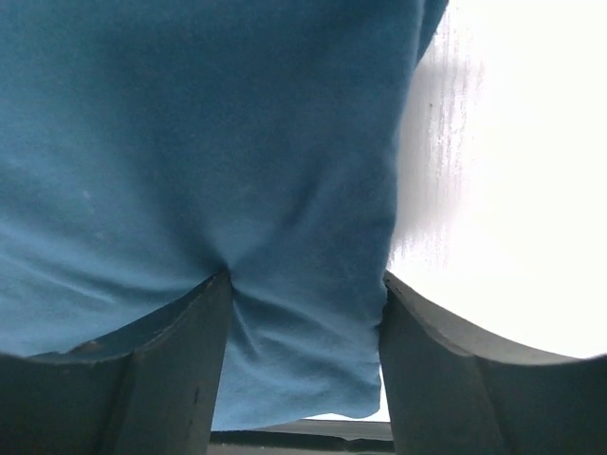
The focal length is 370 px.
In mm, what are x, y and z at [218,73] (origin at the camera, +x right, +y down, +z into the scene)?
(-24, -45, 102)

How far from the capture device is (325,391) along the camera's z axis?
0.154 metres

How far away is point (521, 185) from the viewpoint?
0.467ft

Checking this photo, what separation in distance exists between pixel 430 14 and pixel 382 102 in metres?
0.026

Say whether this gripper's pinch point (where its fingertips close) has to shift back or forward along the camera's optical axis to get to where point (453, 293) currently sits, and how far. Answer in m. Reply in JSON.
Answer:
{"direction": "forward", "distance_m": 0.028}

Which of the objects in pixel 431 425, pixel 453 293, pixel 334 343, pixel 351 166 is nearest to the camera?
pixel 431 425

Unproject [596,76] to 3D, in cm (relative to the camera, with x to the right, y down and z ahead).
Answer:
(9.5, -5.1, 11.8)

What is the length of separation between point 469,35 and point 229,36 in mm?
74

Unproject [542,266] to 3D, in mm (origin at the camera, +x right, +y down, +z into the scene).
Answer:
(109, 15, 165)

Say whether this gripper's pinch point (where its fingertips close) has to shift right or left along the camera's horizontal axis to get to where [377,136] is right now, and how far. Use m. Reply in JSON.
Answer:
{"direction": "right", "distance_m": 0.023}

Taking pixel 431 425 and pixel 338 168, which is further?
pixel 338 168

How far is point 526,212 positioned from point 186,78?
0.137m

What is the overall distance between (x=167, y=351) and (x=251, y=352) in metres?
0.072

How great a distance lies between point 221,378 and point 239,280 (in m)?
0.050

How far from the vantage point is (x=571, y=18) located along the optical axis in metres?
0.109

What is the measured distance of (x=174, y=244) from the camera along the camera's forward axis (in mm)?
127

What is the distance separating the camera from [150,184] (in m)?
0.118

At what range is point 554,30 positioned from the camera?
0.366ft

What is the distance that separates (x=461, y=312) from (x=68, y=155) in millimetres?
179

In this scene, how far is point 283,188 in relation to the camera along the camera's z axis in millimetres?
118

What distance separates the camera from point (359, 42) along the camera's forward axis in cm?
9.7

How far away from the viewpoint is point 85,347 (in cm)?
7.3

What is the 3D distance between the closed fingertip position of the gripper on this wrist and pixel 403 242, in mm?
48

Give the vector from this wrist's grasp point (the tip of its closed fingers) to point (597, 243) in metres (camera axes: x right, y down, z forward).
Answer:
(0.127, -0.014, 0.007)

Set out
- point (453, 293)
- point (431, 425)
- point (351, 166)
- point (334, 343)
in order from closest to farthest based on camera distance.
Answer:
point (431, 425), point (351, 166), point (334, 343), point (453, 293)

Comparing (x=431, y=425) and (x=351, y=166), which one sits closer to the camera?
(x=431, y=425)

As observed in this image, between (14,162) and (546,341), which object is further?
(546,341)
